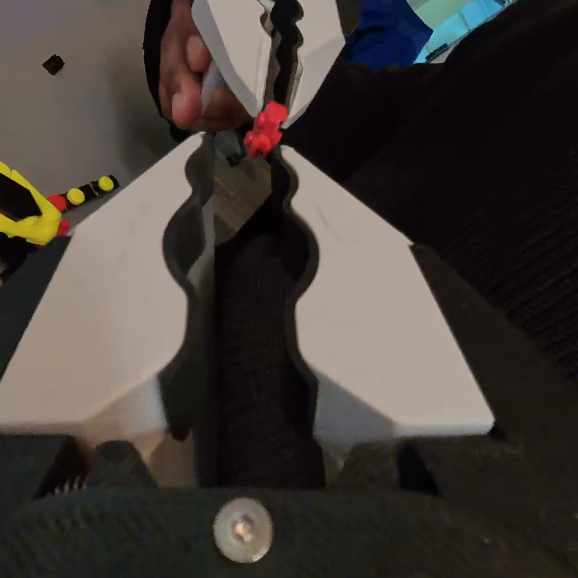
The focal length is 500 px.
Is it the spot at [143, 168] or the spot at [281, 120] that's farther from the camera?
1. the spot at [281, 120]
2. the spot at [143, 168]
2. the spot at [143, 168]
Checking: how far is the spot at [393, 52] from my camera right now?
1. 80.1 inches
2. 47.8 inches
1. 80.1 inches
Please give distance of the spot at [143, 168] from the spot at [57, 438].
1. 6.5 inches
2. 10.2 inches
2. 10.2 inches
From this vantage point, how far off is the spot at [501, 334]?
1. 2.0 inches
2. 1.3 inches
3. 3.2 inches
3. 3.2 inches
